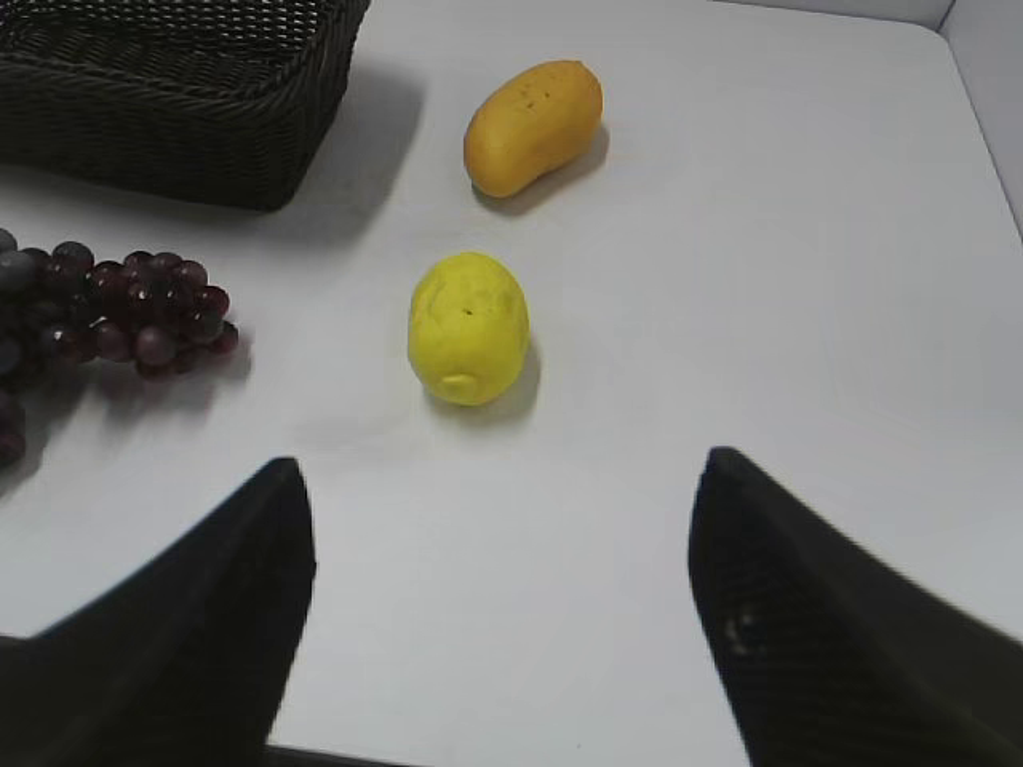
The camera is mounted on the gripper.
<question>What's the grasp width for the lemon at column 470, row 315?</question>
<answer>About 5.4 centimetres.</answer>
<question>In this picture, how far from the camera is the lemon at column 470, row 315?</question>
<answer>About 34.5 centimetres.</answer>
